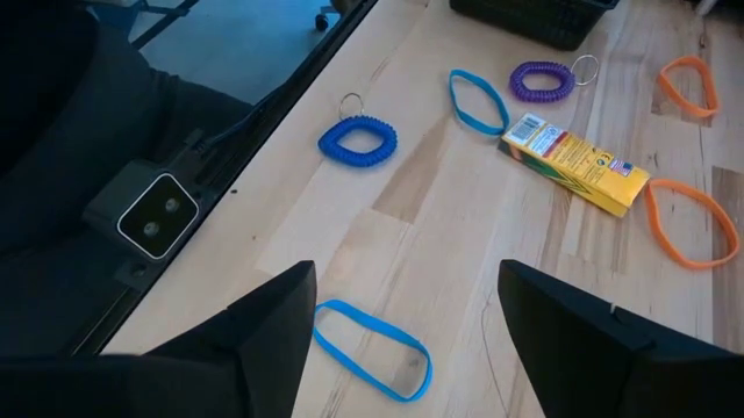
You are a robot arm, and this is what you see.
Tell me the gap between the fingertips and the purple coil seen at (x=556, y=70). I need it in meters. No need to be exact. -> 0.29 meters
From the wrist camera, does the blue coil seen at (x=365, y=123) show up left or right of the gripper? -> left
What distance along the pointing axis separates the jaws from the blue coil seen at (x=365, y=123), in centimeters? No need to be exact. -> 20 centimeters
